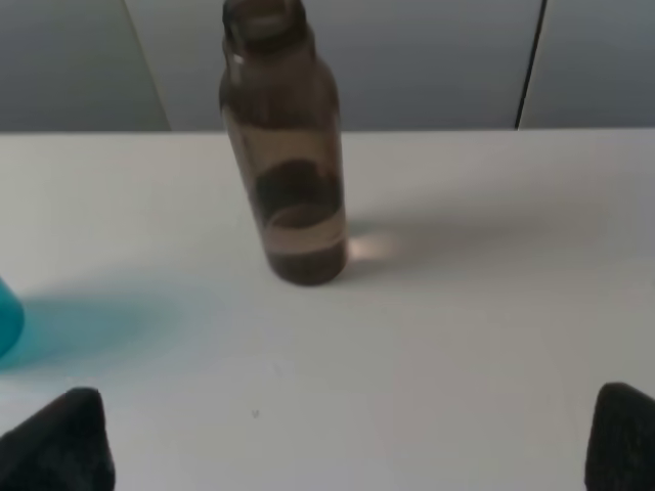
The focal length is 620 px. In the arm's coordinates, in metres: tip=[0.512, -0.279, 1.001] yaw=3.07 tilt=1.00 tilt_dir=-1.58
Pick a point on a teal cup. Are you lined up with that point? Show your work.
Teal cup: at (8, 318)
Spot straight below the gripper: below the picture
Gap right in the picture ≈ -0.235 m
Gap up in the picture ≈ 0.162 m
Picture right, in the arm's axes = (cos(yaw), sin(yaw)) = (cos(3.07), sin(3.07)) = (-0.997, 0.072)
Picture up, in the arm's axes = (-sin(yaw), cos(yaw)) = (-0.072, -0.997)
Move = gap right × picture right + gap up × picture up = -0.235 × (-0.997, 0.072) + 0.162 × (-0.072, -0.997) = (0.223, -0.178) m
Goal = tip + move = (0.512, -0.279) + (0.223, -0.178) = (0.735, -0.457) m
Distance to move = √(0.223² + (-0.178)²) = 0.285 m
Lined up (within 0.02 m)? 0.285 ≥ 0.02, so no
